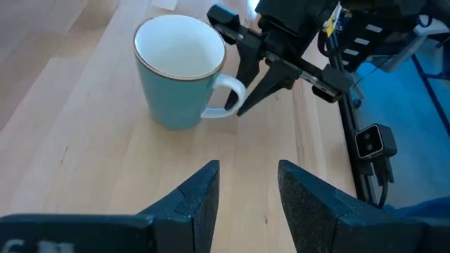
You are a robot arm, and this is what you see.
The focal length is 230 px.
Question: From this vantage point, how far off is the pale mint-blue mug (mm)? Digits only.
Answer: 229

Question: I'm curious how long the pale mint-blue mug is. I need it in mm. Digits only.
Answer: 130

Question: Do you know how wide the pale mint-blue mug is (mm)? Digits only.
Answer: 91

